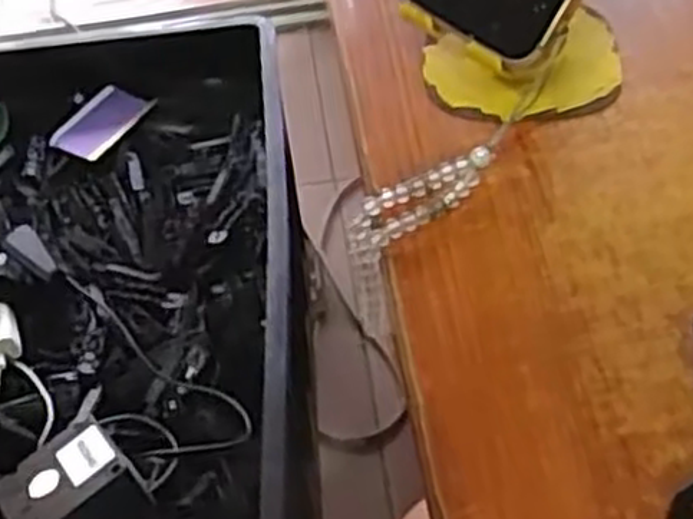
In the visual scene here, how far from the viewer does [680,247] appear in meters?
0.385

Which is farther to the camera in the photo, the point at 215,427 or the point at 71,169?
the point at 71,169

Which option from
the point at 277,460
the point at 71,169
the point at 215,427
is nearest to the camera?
the point at 277,460

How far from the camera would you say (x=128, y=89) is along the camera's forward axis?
3.337 ft

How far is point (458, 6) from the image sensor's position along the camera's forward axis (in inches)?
16.64

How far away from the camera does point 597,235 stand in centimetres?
39.5

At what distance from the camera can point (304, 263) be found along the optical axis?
1.179 m

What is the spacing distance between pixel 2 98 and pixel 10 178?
12.6cm

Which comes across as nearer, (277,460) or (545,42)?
(545,42)

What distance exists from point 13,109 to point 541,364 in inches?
32.98

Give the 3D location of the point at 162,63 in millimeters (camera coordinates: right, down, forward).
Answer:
(-190, -203, 1021)

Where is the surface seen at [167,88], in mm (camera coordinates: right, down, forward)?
(-187, -178, 1026)

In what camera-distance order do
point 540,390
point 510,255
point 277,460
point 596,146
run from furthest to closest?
point 277,460, point 596,146, point 510,255, point 540,390

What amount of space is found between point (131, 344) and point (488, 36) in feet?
1.596

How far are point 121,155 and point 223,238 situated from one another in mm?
171

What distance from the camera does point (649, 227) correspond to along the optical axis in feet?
1.292

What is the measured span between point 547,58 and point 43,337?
0.551 meters

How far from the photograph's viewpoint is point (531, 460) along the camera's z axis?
12.97 inches

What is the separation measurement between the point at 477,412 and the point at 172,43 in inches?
29.85

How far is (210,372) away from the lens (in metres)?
0.773

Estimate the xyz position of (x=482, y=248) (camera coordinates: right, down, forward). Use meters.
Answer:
(0.054, -0.004, 0.392)

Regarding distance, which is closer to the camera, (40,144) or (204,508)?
(204,508)

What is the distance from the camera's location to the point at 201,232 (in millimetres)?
876
